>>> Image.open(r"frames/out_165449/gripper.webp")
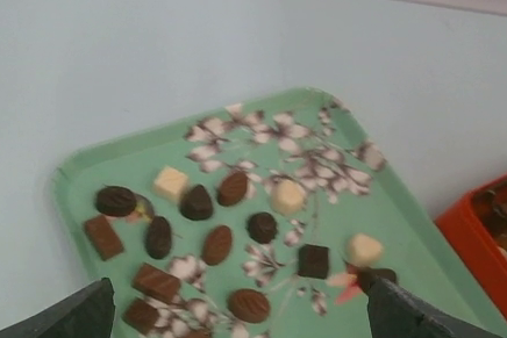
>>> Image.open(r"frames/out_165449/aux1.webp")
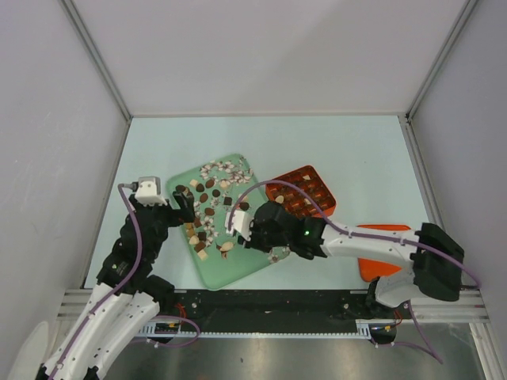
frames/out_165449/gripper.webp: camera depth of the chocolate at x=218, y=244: 38.0 cm
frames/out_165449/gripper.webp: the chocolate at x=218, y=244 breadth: 2.3 cm
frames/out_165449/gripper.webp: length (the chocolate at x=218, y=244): 3.5 cm
